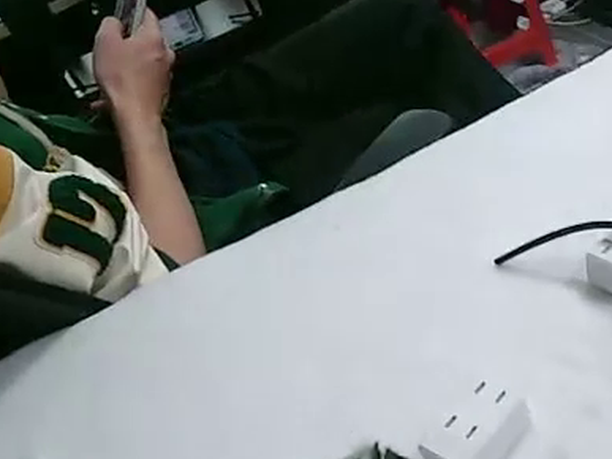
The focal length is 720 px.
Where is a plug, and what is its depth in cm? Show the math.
Position in the image: (479, 431)
Edge pixels: (451, 410), (504, 458)
Size in pixels = sqrt((504 - 451)^2 + (458 - 410)^2) = 72 px
Physical size: about 2.8 cm
Depth = focal length * physical size / size in pixels = 720 * 2.8 / 72 = 28.0 cm
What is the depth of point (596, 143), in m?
0.390
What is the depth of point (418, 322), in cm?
34.1
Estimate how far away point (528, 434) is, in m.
0.290
